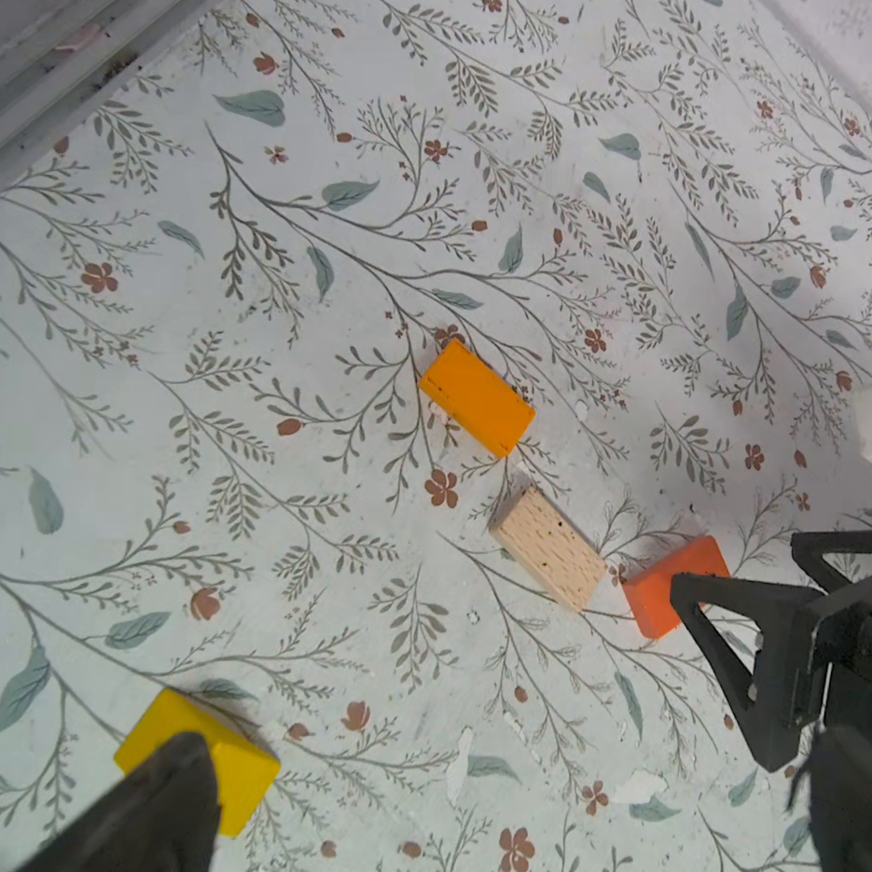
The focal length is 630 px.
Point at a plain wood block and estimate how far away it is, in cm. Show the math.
Position in the image: (532, 529)
Edge pixels: (510, 507), (592, 594)
Size in the image = √((592 - 510)² + (594 - 507)²) = 120 px
True size ≈ 6.0 cm
Distance = focal length · true size / size in the image = 630 · 6.0 / 120 = 31.5 cm
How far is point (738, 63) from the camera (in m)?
0.484
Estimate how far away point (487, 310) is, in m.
0.355
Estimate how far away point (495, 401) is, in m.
0.329
